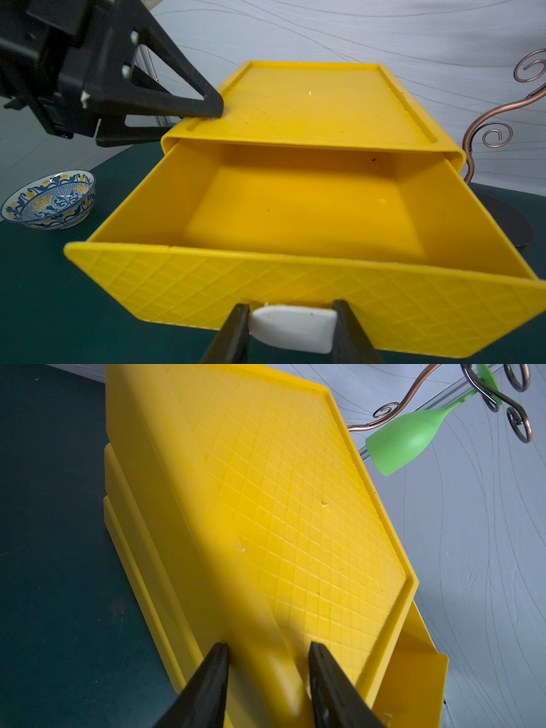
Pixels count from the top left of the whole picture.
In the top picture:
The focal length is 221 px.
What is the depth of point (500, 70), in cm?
37.2
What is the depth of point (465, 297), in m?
0.08
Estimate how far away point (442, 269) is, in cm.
7.2
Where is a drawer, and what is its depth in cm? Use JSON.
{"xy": [200, 284], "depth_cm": 8.7}
